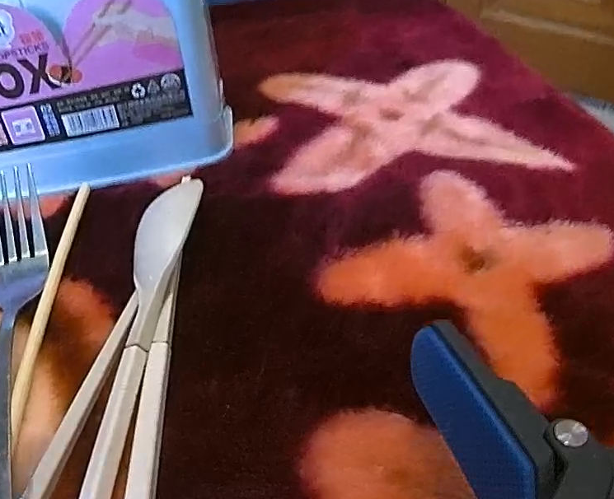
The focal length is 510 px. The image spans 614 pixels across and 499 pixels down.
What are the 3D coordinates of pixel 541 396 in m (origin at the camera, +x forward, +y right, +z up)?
(0.129, 0.068, -0.043)

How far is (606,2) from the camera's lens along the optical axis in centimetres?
114.3

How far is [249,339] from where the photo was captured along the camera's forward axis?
0.496ft

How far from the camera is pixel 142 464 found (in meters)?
0.116

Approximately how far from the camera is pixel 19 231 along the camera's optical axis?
7.05 inches

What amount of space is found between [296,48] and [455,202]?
0.201 m

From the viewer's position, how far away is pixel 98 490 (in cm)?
10.9

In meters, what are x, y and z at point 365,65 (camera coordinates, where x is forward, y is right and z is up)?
(0.307, 0.040, 0.115)

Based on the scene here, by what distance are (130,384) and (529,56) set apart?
5.123 feet

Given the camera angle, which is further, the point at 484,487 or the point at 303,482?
the point at 303,482

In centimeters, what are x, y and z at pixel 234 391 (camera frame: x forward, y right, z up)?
(13.7, -1.9, -4.0)

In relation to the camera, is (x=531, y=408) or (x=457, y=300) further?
(x=457, y=300)

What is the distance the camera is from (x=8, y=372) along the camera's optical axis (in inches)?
5.38

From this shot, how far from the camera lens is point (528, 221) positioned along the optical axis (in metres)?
0.180

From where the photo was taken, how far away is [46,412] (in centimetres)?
13.1

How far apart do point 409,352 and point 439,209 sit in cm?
6.7

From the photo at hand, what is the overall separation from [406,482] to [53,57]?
205 mm

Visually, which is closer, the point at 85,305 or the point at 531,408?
the point at 531,408

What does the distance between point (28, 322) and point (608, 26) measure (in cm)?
157.4

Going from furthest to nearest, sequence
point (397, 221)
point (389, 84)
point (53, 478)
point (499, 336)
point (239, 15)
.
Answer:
point (239, 15)
point (389, 84)
point (397, 221)
point (499, 336)
point (53, 478)

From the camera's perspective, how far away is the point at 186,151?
0.234 meters

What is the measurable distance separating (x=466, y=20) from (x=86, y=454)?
1.301 feet

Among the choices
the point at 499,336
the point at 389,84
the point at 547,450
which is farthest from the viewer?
the point at 389,84
